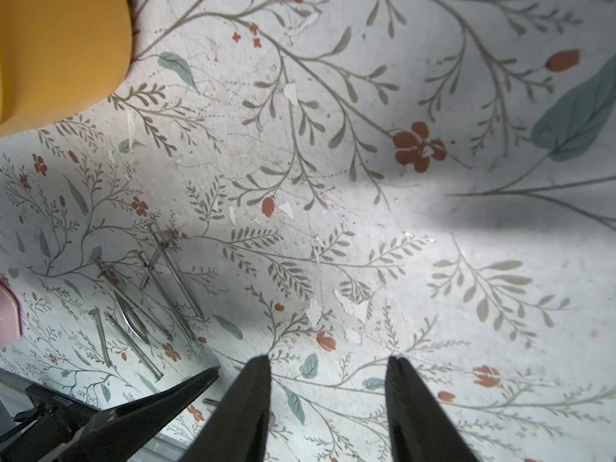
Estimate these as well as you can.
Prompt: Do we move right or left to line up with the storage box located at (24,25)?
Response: Left.

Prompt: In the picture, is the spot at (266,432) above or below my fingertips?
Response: Below.

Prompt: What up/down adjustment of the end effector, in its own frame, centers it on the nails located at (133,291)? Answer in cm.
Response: Down by 8.2 cm.

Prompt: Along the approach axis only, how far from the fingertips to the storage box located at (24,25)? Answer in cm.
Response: Approximately 6.0 cm.

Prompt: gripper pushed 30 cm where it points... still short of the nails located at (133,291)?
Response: No.

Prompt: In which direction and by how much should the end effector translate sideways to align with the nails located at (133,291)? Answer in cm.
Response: Left by 15.9 cm.

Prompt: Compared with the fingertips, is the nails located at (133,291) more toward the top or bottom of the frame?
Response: Top.

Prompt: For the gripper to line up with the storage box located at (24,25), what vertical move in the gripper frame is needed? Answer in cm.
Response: Up by 9.0 cm.

